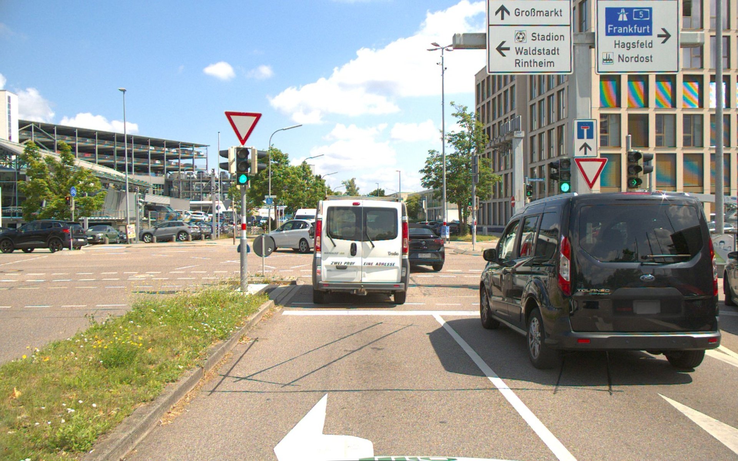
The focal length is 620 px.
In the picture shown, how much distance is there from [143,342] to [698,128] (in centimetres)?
6272

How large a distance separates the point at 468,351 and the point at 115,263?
1968 cm

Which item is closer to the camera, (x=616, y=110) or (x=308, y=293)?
(x=308, y=293)

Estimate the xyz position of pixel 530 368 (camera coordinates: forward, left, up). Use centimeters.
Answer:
(666, -167, -146)

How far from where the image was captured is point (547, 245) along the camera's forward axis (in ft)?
21.9

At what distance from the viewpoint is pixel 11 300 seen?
1291 centimetres

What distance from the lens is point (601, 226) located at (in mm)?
5907

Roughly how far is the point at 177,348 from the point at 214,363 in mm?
533

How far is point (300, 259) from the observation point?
83.1 feet

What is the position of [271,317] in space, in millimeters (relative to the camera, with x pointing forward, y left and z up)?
(10117, 1691, -1414)

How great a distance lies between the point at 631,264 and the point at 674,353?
1424 mm

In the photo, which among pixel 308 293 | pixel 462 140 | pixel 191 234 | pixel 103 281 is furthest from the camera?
pixel 462 140

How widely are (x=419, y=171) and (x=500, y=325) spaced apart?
1976 inches

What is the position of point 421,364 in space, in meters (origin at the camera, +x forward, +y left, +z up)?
(6.82, -0.51, -1.44)

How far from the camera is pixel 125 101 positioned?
42.7m

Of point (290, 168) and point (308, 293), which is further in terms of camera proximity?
point (290, 168)

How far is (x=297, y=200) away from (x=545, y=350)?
2441 inches

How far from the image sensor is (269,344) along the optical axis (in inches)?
315

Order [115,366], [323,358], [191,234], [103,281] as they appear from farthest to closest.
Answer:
[191,234] > [103,281] > [323,358] > [115,366]

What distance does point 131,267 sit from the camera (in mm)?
21729

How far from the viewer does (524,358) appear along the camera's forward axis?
708cm

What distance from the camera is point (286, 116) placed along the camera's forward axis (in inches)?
555
